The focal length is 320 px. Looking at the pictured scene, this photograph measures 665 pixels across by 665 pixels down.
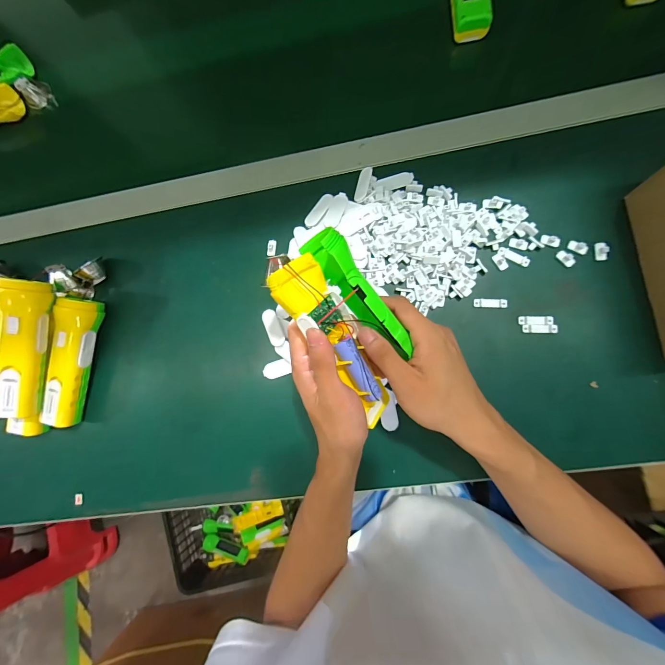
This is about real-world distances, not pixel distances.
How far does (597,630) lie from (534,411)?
0.651 ft

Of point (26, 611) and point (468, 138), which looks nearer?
point (468, 138)

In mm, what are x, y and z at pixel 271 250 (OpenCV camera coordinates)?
(-79, -107, 418)

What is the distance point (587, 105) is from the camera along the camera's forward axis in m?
0.41

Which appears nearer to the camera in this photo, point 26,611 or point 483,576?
point 483,576

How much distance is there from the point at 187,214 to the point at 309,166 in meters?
0.18

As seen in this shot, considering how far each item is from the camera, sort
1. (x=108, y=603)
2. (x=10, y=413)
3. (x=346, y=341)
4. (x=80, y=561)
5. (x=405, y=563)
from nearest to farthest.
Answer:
(x=346, y=341) < (x=405, y=563) < (x=10, y=413) < (x=80, y=561) < (x=108, y=603)

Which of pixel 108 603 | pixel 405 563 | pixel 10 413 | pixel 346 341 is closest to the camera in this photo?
pixel 346 341

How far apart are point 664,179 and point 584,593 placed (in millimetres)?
388

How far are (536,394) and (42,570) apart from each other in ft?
4.61

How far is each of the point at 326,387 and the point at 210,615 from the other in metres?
1.19

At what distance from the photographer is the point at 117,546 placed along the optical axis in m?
1.20

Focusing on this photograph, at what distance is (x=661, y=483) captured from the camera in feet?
2.18

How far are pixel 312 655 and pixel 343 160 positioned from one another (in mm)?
515

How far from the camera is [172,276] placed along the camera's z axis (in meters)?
0.43

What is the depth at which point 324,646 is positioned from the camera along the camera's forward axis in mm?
263

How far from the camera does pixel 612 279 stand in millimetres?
372

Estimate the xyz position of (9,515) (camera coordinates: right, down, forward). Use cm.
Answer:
(-44.6, 25.3, 44.5)

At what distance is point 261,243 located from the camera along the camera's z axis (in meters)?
0.42

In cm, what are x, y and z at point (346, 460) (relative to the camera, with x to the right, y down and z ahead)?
(1.2, 10.8, 27.2)

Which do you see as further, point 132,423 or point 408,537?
point 132,423

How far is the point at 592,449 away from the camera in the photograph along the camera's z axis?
376 mm

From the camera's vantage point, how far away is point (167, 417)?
0.43 m
